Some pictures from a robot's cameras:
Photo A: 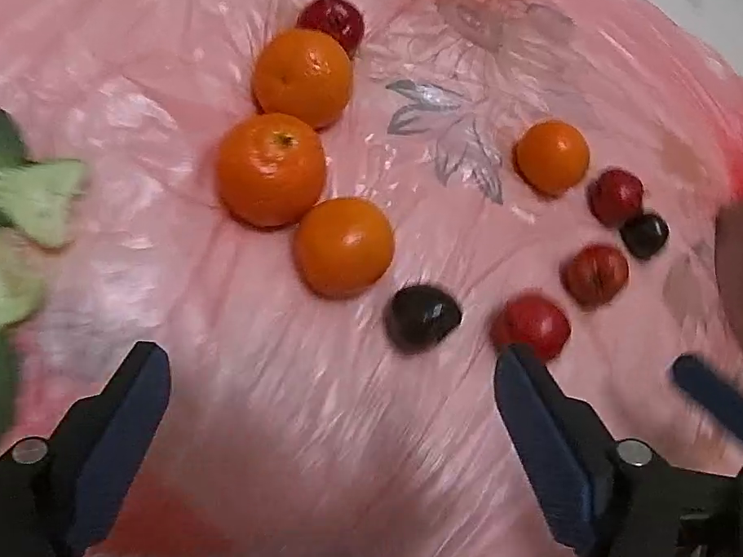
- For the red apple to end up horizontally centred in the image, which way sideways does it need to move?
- left
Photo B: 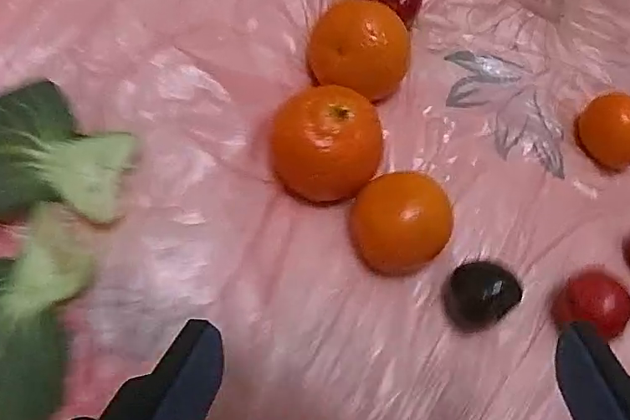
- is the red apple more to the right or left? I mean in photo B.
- right
